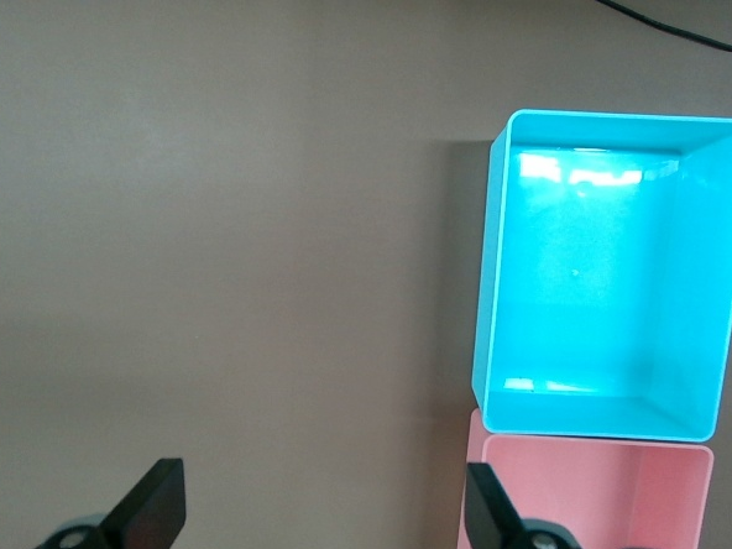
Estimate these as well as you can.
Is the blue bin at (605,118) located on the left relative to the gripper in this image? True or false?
false
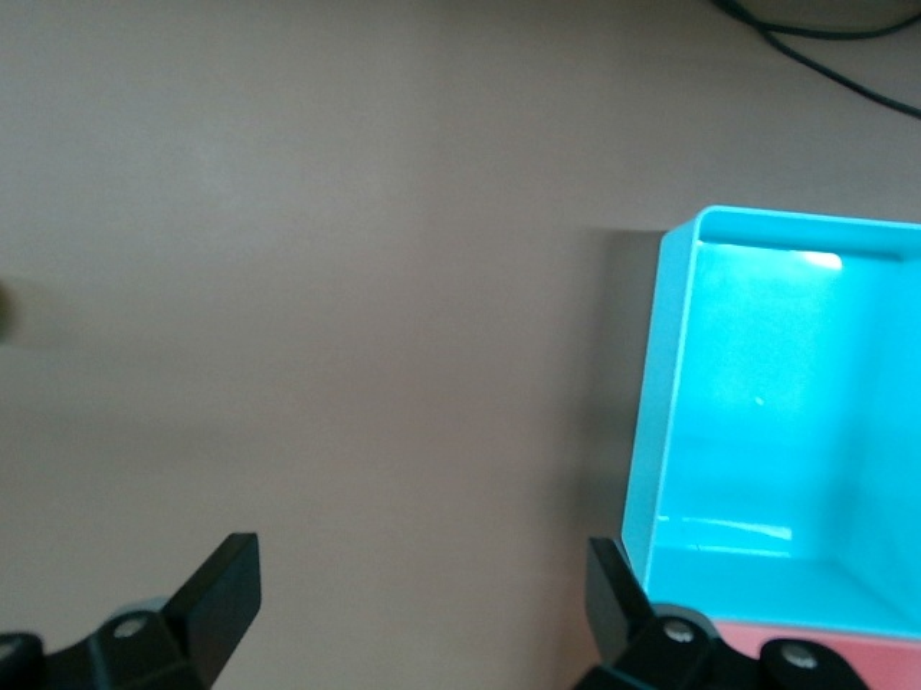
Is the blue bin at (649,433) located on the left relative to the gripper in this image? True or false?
false
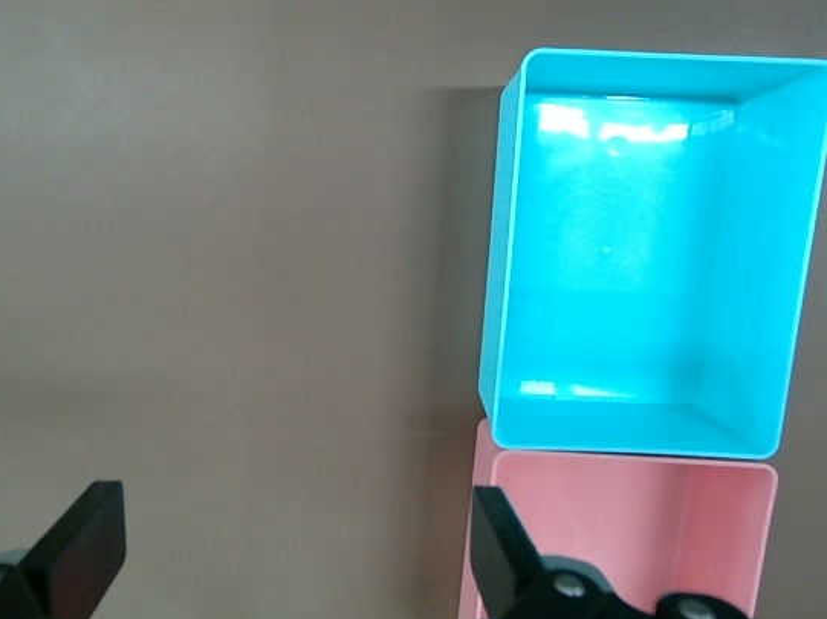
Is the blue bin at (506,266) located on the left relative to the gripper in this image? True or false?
false
